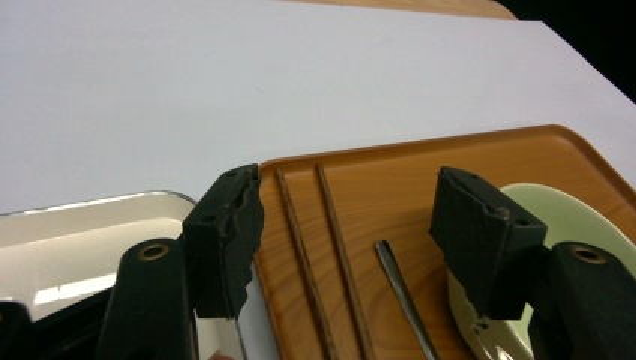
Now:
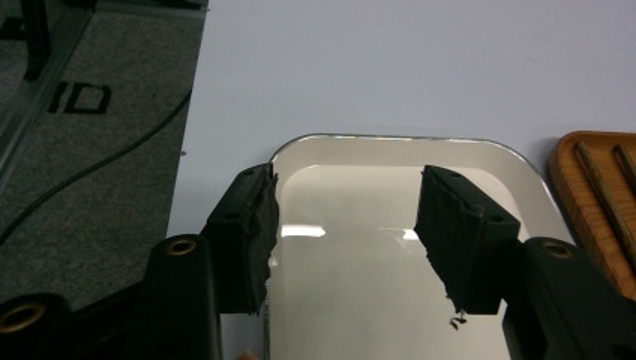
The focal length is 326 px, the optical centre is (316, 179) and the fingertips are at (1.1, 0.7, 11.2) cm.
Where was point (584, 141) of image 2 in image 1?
[281, 168]
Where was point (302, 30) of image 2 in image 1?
out of view
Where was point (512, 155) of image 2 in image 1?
[178, 198]
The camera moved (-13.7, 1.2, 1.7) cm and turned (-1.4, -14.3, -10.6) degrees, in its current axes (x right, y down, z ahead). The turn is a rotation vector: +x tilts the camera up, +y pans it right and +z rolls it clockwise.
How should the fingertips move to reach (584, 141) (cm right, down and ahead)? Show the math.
Match in image 1: (281, 168)
Lens distortion: small
Corrected for the turn = (281, 168) rotated by (1.4, 14.3, 10.6) degrees = (366, 161)
Parallax in x = 366 - 584 = -218 px
Pixels from centre = 366 - 316 = 50 px
Depth = (focal length * move right - pixels from centre * move ahead) / parallax = (326 * (-13.7) - 50 * 1.7) / (-218) = (-4466.2 - 85) / (-218) = -4551.2 / (-218) = 20.9 cm
Right of the camera ≈ 17.4 cm
Down from the camera ≈ -2.5 cm
Offset = (right, down, depth) - fingertips = (17.4, -2.5, 20.9) - (1.1, 0.7, 11.2) = (16.3, -3.2, 9.7) cm
Between the fingers? no
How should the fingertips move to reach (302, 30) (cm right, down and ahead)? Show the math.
Match in image 1: out of view, so can't triangulate
Estimated depth ≈ 23.5 cm
Right of the camera = (x - centre x) * depth / focal length = (302 - 316) * 23.5 / 326 = -1.0 cm
Down from the camera = (y - centre y) * depth / focal length = (30 - 179) * 23.5 / 326 = -10.7 cm
Offset = (right, down, depth) - fingertips = (-1.0, -10.7, 23.5) - (1.1, 0.7, 11.2) = (-2.1, -11.4, 12.3) cm
Between the fingers? no
